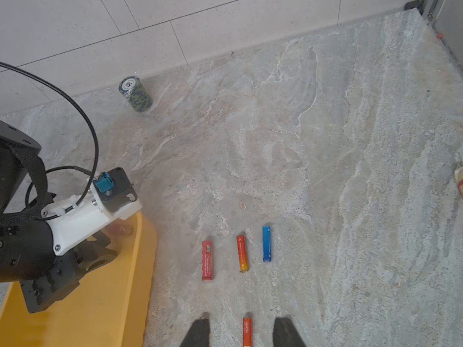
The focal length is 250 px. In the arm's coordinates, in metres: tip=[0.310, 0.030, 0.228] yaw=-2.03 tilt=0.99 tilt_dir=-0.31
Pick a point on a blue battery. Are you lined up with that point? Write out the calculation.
Blue battery: at (265, 229)
Going straight down, the gripper lands at: (284, 335)
Error right in the image ≈ -0.016 m
Error up in the image ≈ 0.114 m
Image right, in the arm's axes = (cos(yaw), sin(yaw)) = (cos(-2.03), sin(-2.03)) = (-0.443, -0.896)
Image up, in the arm's axes = (-sin(yaw), cos(yaw)) = (0.896, -0.443)
Move = error right × image right + error up × image up = -0.016 × (-0.443, -0.896) + 0.114 × (0.896, -0.443) = (0.109, -0.036) m
Goal = tip + move = (0.310, 0.030) + (0.109, -0.036) = (0.419, -0.006) m
Length of the move = √(0.109² + (-0.036)²) = 0.115 m
Lined up (within 0.02 m)? 0.115 ≥ 0.02, so no
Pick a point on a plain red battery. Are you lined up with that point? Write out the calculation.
Plain red battery: at (208, 243)
Going straight down, the gripper lands at: (284, 335)
Error right in the image ≈ -0.093 m
Error up in the image ≈ 0.100 m
Image right, in the arm's axes = (cos(yaw), sin(yaw)) = (cos(-2.03), sin(-2.03)) = (-0.443, -0.896)
Image up, in the arm's axes = (-sin(yaw), cos(yaw)) = (0.896, -0.443)
Move = error right × image right + error up × image up = -0.093 × (-0.443, -0.896) + 0.100 × (0.896, -0.443) = (0.131, 0.039) m
Goal = tip + move = (0.310, 0.030) + (0.131, 0.039) = (0.441, 0.069) m
Length of the move = √(0.131² + 0.039²) = 0.137 m
Lined up (within 0.02 m)? 0.137 ≥ 0.02, so no
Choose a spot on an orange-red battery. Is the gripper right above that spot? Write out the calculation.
Orange-red battery: at (240, 238)
Going straight down, the gripper lands at: (284, 335)
Error right in the image ≈ -0.049 m
Error up in the image ≈ 0.104 m
Image right, in the arm's axes = (cos(yaw), sin(yaw)) = (cos(-2.03), sin(-2.03)) = (-0.443, -0.896)
Image up, in the arm's axes = (-sin(yaw), cos(yaw)) = (0.896, -0.443)
Move = error right × image right + error up × image up = -0.049 × (-0.443, -0.896) + 0.104 × (0.896, -0.443) = (0.115, -0.002) m
Goal = tip + move = (0.310, 0.030) + (0.115, -0.002) = (0.425, 0.028) m
Length of the move = √(0.115² + (-0.002)²) = 0.115 m
Lined up (within 0.02 m)? 0.115 ≥ 0.02, so no
